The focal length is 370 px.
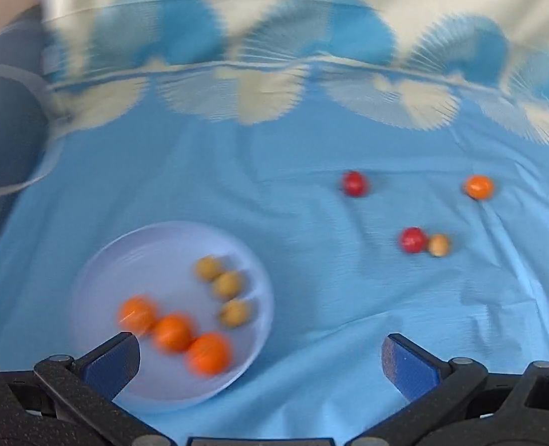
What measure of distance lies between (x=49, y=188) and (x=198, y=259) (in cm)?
25.3

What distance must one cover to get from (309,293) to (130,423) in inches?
12.47

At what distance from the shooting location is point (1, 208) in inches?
15.09

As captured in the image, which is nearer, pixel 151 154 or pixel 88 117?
pixel 151 154

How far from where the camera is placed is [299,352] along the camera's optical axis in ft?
1.05

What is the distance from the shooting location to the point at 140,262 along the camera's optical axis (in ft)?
1.22

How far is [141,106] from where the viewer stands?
571 mm

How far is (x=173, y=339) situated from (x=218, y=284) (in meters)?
0.07

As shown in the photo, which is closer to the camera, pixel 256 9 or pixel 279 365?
pixel 279 365

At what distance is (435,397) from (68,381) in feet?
0.28

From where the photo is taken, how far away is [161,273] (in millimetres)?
369

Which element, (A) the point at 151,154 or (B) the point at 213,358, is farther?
(A) the point at 151,154

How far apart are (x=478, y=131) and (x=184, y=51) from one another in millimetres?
528

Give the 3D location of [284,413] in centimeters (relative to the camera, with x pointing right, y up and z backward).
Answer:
(1.0, -16.2, -29.0)

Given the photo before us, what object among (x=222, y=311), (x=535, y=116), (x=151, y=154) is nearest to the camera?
(x=222, y=311)

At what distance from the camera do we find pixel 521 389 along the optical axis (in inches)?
2.62

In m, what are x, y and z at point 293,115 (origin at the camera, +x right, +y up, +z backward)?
(0.030, 0.166, -0.560)

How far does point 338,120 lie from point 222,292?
340 mm

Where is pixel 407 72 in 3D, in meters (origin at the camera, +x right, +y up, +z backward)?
(0.242, 0.276, -0.609)

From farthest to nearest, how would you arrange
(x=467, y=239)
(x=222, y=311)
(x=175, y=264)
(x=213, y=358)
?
(x=467, y=239), (x=175, y=264), (x=222, y=311), (x=213, y=358)

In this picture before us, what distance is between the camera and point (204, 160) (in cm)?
48.1

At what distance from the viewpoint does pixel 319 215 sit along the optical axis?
0.44 metres

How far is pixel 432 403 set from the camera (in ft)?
0.23
